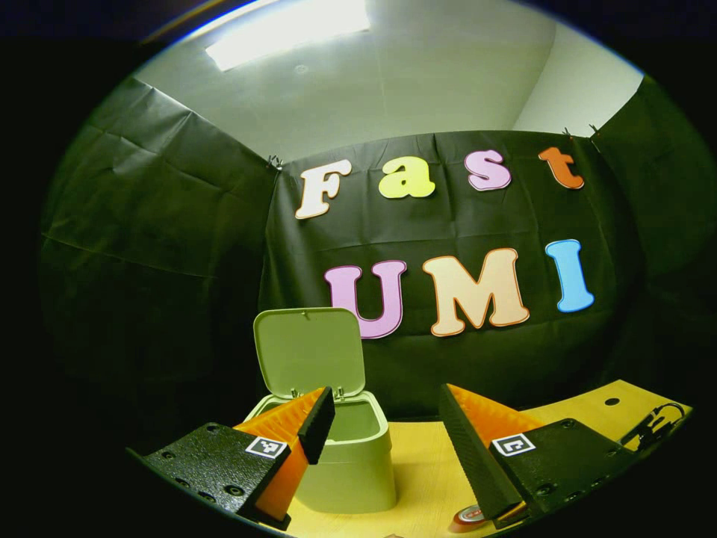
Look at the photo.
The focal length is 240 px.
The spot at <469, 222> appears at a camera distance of 0.745 m.
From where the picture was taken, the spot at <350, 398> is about 0.371 m away.
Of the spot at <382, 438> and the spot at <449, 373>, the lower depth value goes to the spot at <382, 438>.
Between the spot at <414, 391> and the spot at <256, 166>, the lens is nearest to the spot at <414, 391>.
